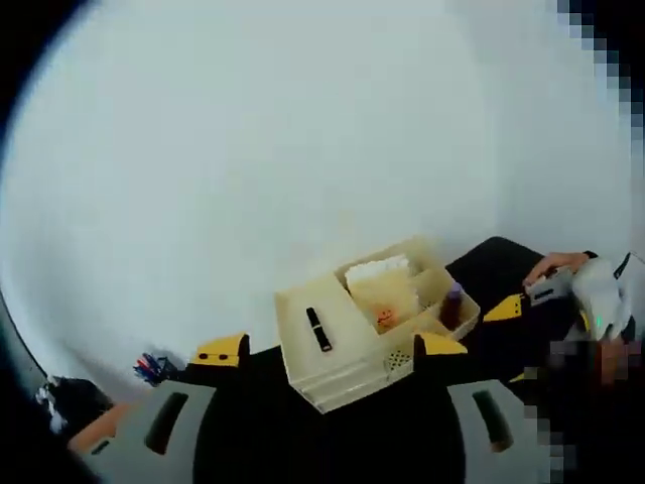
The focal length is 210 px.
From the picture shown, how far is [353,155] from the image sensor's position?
361mm

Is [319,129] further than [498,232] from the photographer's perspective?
No

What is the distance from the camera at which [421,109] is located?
1.184 feet

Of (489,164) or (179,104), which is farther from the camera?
(489,164)

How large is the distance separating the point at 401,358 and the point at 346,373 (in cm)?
16.1

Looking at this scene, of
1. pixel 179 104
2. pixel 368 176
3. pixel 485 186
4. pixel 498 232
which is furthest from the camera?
pixel 498 232

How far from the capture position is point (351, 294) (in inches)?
14.69

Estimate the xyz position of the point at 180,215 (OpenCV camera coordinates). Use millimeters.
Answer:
(-252, -47, 305)

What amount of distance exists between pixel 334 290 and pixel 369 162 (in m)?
0.246

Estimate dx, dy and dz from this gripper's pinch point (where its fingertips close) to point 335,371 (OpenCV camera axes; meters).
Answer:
(0.013, 0.117, 0.116)

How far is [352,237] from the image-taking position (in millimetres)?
421

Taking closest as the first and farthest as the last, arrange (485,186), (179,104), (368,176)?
(179,104), (368,176), (485,186)

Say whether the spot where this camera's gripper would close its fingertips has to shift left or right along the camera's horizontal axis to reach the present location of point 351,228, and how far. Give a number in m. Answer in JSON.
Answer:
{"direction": "right", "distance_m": 0.050}

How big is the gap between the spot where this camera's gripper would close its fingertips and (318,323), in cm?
21.4

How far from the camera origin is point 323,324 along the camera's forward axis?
0.321 m

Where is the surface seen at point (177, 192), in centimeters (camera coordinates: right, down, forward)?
(-25.1, -8.5, 29.0)

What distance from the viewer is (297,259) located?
0.404 meters

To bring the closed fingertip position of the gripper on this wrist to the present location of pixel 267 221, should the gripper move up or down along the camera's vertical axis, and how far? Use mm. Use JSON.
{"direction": "up", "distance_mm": 87}

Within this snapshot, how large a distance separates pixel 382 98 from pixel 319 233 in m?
0.293

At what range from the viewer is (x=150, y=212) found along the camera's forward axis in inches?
11.07

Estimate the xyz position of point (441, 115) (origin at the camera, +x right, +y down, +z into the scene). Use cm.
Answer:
(26.7, -29.4, 37.8)

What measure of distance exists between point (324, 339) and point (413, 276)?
0.239m

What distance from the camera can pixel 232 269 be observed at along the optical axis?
1.216 feet

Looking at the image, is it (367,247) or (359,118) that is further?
(367,247)

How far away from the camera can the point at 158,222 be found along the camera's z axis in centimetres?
29.3

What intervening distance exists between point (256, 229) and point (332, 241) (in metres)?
0.144

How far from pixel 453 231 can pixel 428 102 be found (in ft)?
1.114
